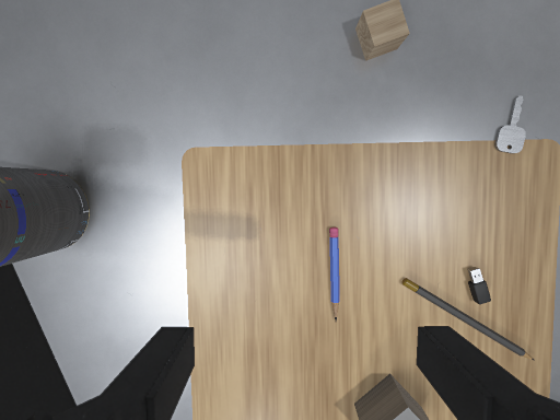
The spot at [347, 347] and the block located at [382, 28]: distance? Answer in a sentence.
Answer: The actual distance between the spot at [347, 347] and the block located at [382, 28] is close to 27.4 cm.
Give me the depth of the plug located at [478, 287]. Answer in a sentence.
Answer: The plug located at [478, 287] appears at a camera distance of 27.4 cm.
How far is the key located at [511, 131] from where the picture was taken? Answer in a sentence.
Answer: Seen from the camera, the key located at [511, 131] lies at a depth of 26.9 cm.
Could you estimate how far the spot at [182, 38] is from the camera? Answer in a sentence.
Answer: The spot at [182, 38] is at a depth of 27.5 cm.
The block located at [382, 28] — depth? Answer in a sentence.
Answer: The photo places the block located at [382, 28] at a depth of 24.2 cm.
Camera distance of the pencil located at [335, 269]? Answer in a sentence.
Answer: The pencil located at [335, 269] appears at a camera distance of 27.9 cm.
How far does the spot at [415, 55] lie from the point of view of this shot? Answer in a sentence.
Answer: In this image, the depth of the spot at [415, 55] is roughly 27.0 cm.
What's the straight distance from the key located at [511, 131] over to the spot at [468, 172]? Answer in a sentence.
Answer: The spot at [468, 172] lies at a distance from the key located at [511, 131] of about 4.7 cm.
